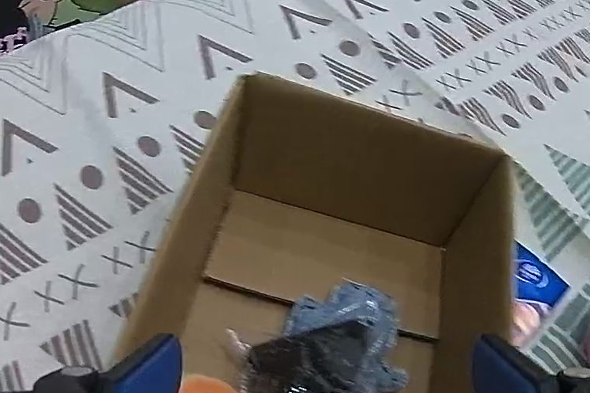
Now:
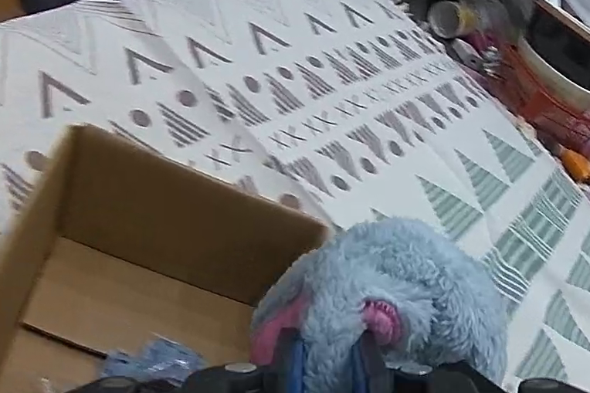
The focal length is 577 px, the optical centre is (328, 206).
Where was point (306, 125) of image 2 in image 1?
[470, 66]
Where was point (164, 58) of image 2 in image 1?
[321, 12]
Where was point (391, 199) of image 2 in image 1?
[562, 134]
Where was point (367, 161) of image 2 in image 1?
[535, 98]
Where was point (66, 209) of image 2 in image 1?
[239, 162]
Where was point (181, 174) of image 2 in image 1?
[360, 114]
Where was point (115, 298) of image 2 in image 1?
[298, 246]
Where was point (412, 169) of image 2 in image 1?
[579, 104]
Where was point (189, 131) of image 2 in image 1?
[356, 79]
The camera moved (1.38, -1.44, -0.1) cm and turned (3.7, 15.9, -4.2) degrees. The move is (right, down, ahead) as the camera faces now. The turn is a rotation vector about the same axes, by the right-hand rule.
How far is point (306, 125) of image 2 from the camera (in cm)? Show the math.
Match in image 1: (470, 66)
Lens distortion: too large to triangulate
Estimated depth ≈ 52.3 cm
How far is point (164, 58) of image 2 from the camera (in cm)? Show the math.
Match in image 1: (321, 12)
Lens distortion: too large to triangulate
Estimated depth ≈ 46.4 cm
